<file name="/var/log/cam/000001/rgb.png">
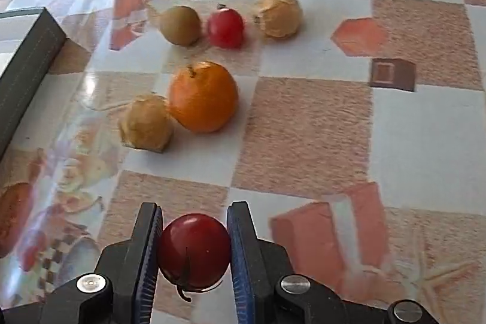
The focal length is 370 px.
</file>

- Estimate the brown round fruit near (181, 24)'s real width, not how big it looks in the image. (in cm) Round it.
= 3
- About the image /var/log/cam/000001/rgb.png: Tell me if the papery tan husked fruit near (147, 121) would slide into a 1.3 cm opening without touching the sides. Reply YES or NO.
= NO.
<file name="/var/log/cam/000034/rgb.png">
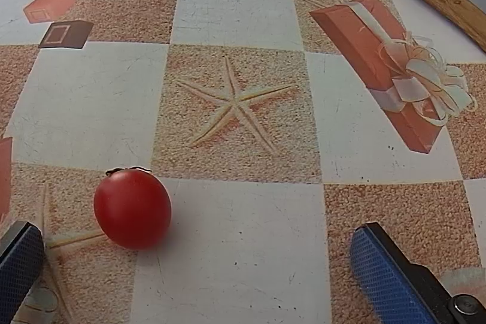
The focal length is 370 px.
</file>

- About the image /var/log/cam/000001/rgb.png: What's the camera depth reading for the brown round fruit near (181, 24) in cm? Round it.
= 22
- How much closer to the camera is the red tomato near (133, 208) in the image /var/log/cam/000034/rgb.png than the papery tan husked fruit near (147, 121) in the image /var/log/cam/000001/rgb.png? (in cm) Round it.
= 8
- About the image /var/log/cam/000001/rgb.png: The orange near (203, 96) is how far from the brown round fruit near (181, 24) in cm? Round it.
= 7
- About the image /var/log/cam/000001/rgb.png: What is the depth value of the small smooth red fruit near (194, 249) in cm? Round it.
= 10
